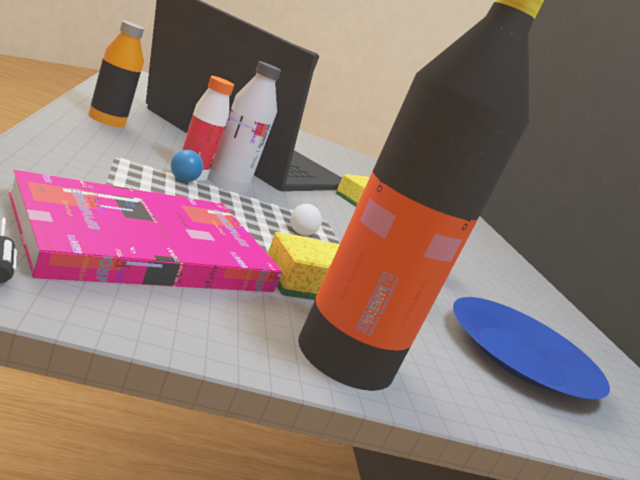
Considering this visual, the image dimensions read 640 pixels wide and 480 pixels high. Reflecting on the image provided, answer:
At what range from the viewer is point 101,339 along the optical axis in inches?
15.37

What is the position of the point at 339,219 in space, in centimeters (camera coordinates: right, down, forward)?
(2.8, -3.0, 84.7)

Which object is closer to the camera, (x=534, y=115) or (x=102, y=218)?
(x=102, y=218)

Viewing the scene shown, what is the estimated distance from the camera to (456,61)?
1.286 feet

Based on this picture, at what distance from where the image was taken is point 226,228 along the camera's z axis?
23.04 inches

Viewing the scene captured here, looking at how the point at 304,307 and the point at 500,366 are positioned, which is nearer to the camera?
the point at 304,307

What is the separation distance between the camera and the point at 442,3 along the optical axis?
12.709 ft

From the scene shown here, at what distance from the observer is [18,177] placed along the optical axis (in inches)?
19.92

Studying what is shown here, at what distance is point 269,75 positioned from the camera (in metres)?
0.730

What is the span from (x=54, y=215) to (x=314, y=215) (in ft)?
1.029

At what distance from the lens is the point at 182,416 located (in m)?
1.381

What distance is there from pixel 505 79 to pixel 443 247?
12.1 centimetres

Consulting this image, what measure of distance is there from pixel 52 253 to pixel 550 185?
90.2 centimetres

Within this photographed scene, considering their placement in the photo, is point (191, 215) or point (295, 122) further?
point (295, 122)

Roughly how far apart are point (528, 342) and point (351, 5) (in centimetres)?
392.2

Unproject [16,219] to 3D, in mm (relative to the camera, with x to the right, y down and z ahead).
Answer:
(-252, -17, 486)

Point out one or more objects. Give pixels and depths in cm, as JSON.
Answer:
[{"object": "ball", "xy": [306, 219], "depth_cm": 70.1}]

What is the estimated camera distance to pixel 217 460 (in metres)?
1.298
